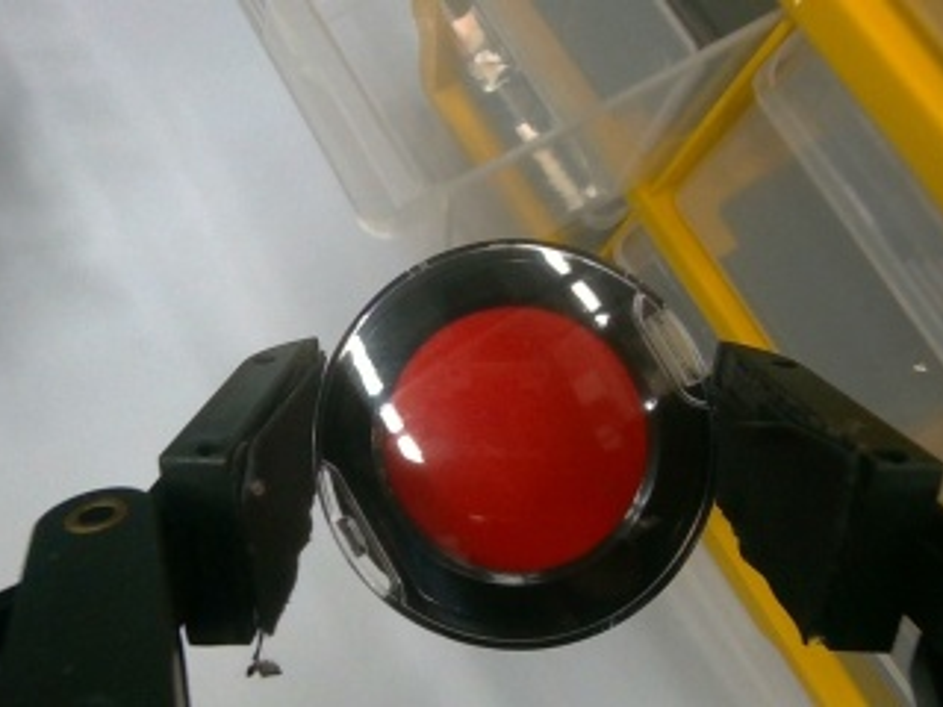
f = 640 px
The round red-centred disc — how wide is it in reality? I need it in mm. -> 34 mm
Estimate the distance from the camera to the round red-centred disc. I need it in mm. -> 81 mm
